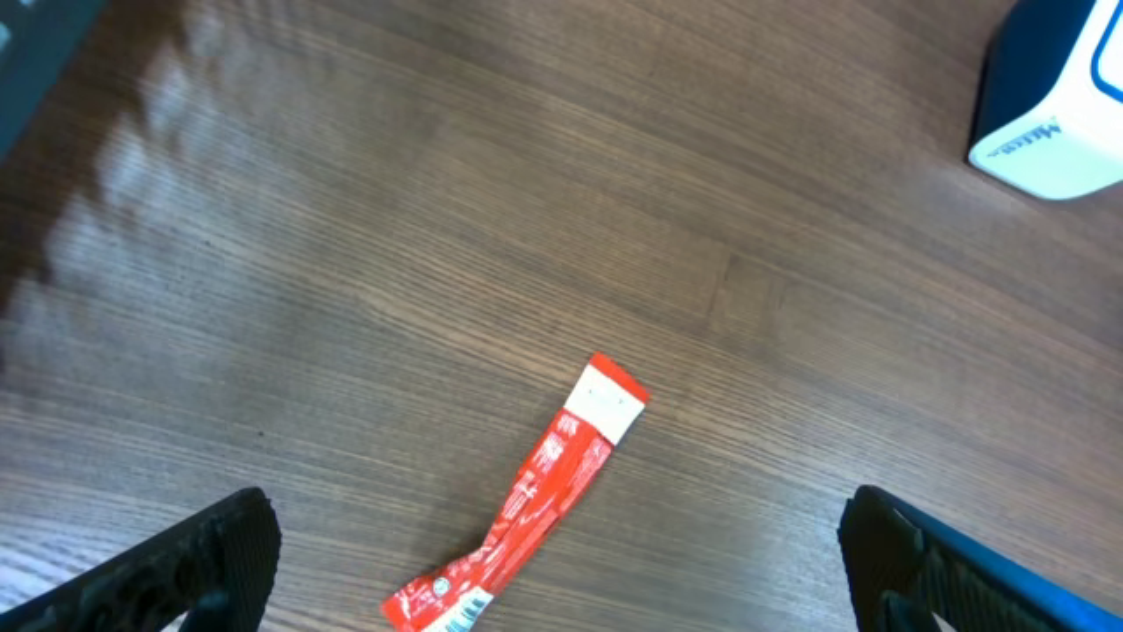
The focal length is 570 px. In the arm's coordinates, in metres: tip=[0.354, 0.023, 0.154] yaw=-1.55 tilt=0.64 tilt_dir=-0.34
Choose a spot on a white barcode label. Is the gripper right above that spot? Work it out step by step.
White barcode label: pixel (474, 599)
Where the gripper would land: (461, 441)
Error right in the picture ≈ 0.007 m
Error up in the picture ≈ -0.065 m
Picture right, in the arm's axes = (cos(yaw), sin(yaw)) = (cos(-1.55), sin(-1.55)) = (0.021, -1.000)
Picture up, in the arm's axes = (-sin(yaw), cos(yaw)) = (1.000, 0.021)
Move = error right × picture right + error up × picture up = 0.007 × (0.021, -1.000) + (-0.065) × (1.000, 0.021) = (-0.065, -0.008) m
Goal = tip + move = (0.354, 0.023) + (-0.065, -0.008) = (0.289, 0.015) m
Length of the move = √((-0.065)² + (-0.008)²) = 0.065 m
Lined up (within 0.02 m)? 0.065 ≥ 0.02, so no
